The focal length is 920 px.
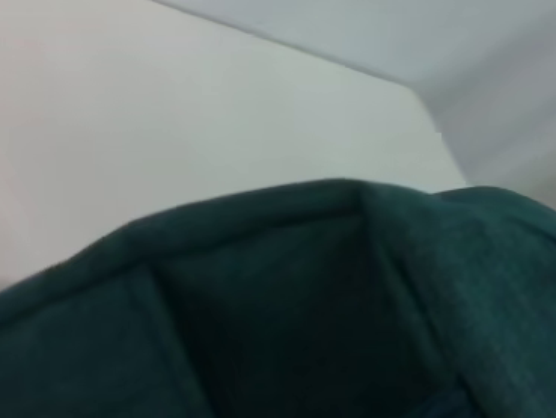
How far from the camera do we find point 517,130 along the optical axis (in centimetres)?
119.0

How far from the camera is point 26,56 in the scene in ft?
1.37

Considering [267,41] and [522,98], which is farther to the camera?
[522,98]

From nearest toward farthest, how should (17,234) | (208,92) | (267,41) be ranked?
(17,234), (208,92), (267,41)

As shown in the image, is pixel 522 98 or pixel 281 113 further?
pixel 522 98

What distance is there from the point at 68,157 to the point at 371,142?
353 mm

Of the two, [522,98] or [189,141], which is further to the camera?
[522,98]

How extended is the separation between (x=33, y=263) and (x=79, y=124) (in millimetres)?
91

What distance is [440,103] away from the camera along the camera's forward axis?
3.110ft

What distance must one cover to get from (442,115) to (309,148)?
16.37 inches

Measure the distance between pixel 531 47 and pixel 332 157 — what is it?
375 mm

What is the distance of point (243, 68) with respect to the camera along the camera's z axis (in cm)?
59.3

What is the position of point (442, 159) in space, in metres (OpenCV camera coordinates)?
(0.152, -0.046, 0.843)

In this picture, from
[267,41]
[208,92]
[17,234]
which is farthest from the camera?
[267,41]

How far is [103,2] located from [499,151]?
85.6cm

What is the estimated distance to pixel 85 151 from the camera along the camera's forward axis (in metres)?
0.41

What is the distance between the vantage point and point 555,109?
1178mm

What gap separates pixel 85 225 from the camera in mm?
383

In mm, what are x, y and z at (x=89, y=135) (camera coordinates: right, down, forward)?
(-84, -33, 420)

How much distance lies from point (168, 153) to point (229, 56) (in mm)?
141

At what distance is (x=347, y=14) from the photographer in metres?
0.66

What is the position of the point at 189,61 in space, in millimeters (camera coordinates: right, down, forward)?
(-51, -86, 538)

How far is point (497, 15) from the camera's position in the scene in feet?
2.60
